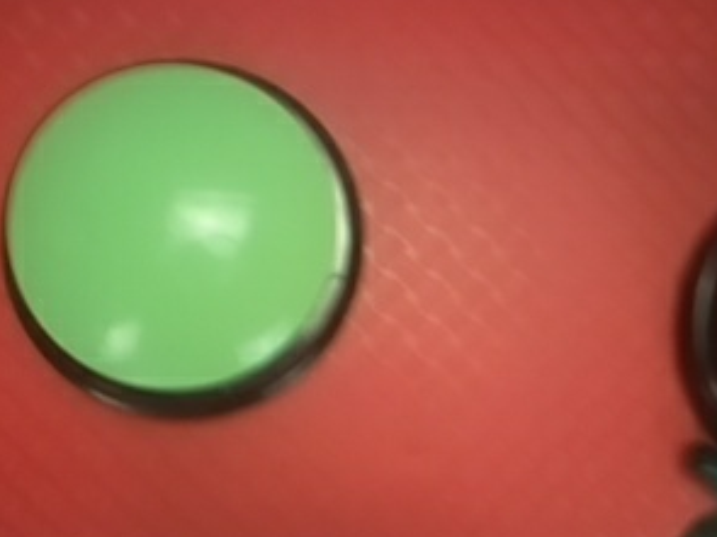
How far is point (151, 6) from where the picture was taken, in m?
0.211 meters
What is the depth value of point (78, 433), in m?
0.200 meters
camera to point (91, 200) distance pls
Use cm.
17.7 centimeters
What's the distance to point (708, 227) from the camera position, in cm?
22.4 centimeters
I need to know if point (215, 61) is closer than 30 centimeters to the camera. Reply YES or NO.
YES
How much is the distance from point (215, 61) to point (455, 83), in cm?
6.3 centimeters
